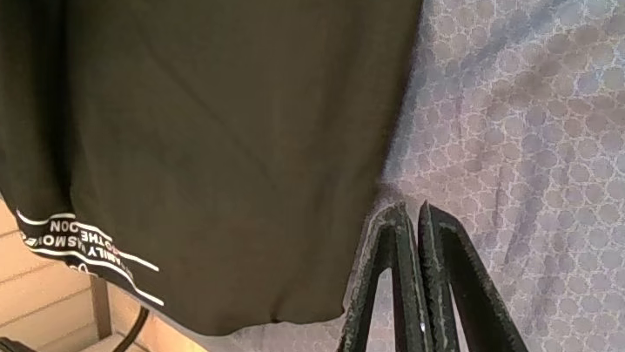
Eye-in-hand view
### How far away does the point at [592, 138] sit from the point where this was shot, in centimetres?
It's 18.1 centimetres away.

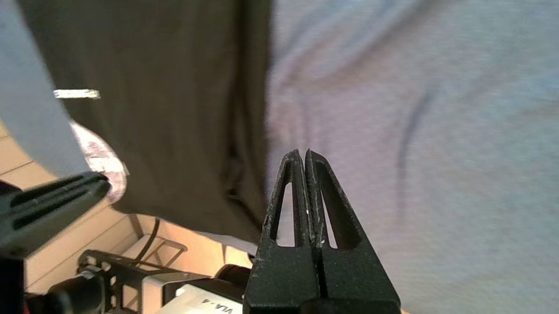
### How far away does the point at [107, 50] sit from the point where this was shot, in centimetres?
It's 26.3 centimetres away.

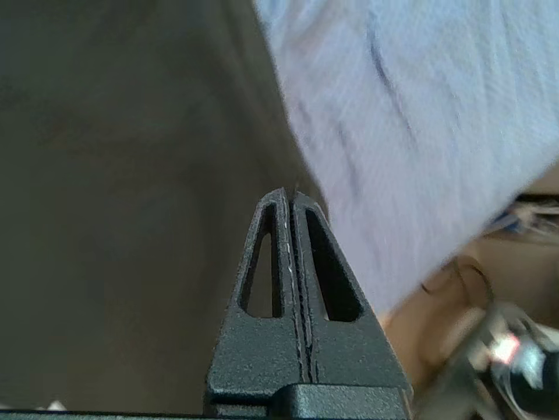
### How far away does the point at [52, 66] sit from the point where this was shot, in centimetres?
It's 18.3 centimetres away.

